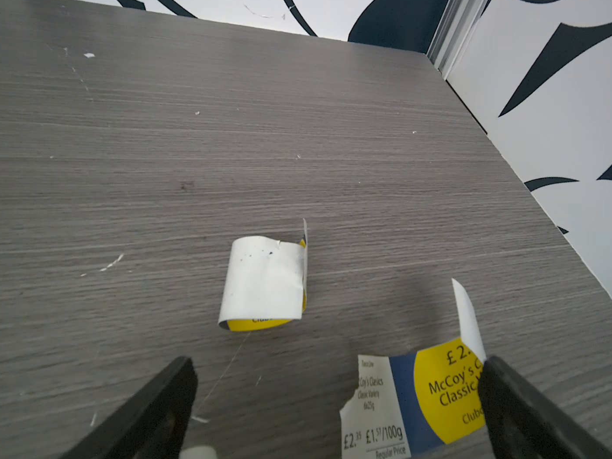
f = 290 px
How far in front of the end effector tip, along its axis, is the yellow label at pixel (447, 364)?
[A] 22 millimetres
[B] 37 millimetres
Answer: [B]
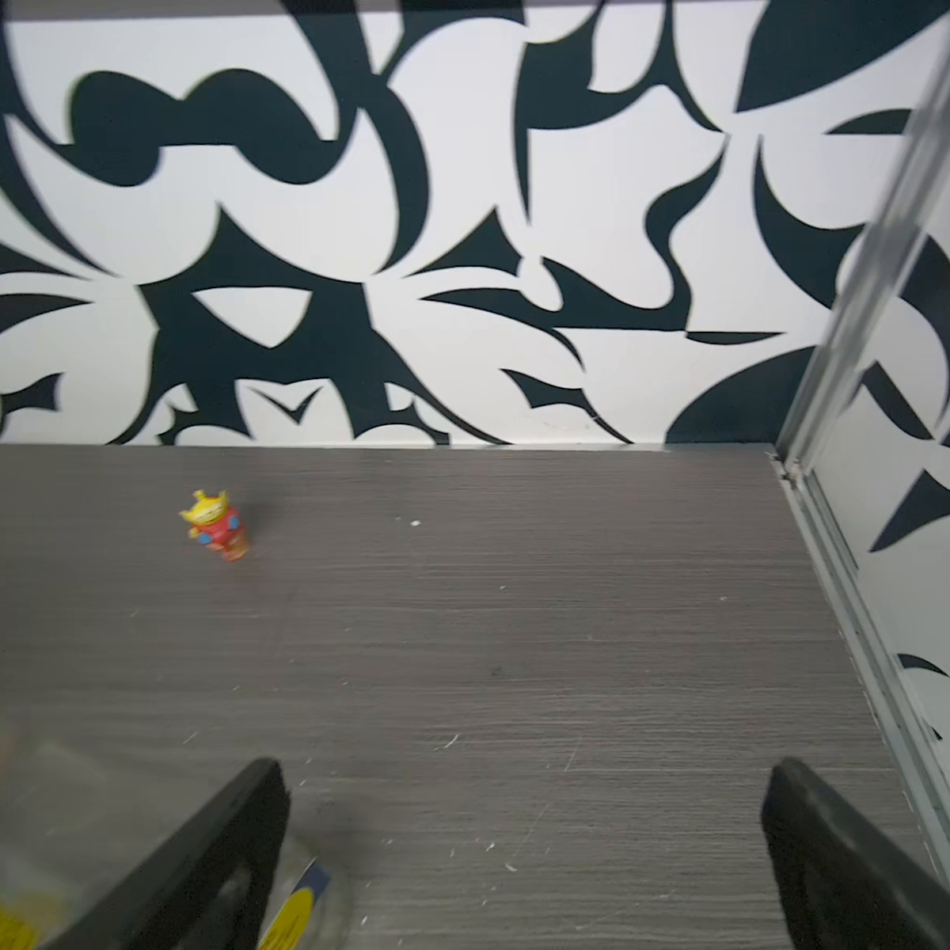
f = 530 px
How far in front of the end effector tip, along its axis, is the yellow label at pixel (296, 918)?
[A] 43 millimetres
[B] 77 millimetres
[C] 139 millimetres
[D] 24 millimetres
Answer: [B]
